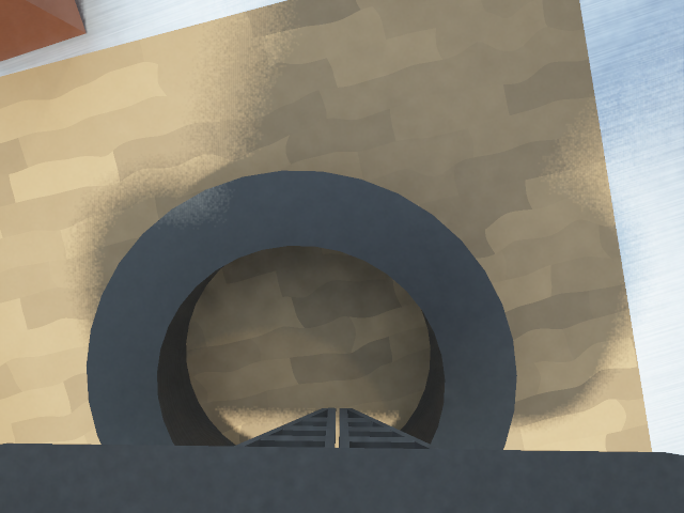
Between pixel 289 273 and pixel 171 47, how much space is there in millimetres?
73

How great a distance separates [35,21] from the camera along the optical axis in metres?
0.13

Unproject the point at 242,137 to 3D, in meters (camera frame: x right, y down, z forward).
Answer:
(-0.029, -0.035, 0.147)

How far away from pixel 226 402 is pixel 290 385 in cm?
2.1

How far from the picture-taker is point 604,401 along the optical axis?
15.7cm

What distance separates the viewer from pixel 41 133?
14.7 centimetres

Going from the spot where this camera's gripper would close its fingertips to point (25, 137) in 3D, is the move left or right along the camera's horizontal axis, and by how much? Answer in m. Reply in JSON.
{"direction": "left", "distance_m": 0.091}

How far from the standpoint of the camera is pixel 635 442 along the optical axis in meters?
0.16

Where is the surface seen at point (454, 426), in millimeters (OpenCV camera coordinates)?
(30, 45, 134)

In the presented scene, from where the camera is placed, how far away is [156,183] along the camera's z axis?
0.15m

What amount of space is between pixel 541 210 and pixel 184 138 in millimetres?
107

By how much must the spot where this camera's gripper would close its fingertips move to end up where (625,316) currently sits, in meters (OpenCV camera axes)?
(0.087, -0.028, 0.011)

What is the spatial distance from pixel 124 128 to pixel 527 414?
0.492 ft

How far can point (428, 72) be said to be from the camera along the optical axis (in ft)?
0.47

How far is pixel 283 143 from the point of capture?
14.7 centimetres

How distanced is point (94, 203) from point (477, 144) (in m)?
0.11

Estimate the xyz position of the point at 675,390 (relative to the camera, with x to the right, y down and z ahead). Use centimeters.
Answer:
(10.5, 4.2, 15.8)

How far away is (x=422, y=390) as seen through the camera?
0.518 ft

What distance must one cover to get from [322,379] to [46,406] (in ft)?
0.29

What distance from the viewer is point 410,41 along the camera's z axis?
142 mm

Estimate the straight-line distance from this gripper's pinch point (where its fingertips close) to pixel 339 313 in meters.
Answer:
0.03
